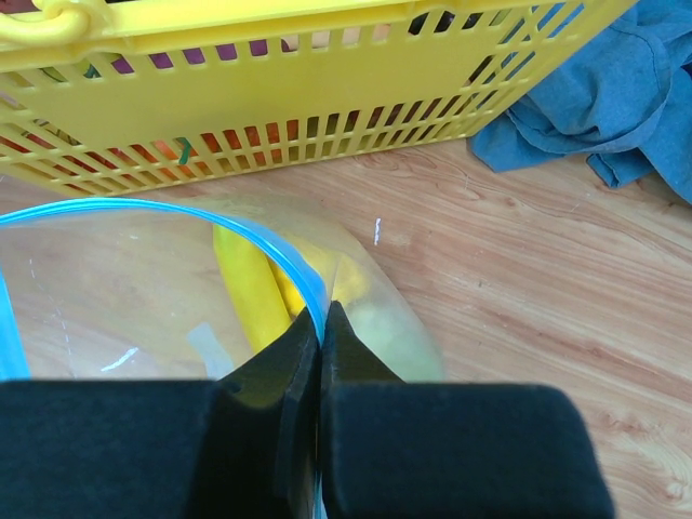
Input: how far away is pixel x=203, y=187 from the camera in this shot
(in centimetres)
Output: Around 39.0 cm
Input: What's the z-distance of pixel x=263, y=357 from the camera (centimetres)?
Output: Around 9.3 cm
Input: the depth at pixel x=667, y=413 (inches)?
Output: Around 15.0 in
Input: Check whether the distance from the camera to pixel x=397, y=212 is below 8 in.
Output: No
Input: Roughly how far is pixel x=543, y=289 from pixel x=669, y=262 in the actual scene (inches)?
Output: Around 5.4 in
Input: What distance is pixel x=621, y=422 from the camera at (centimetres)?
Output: Around 37.7 cm
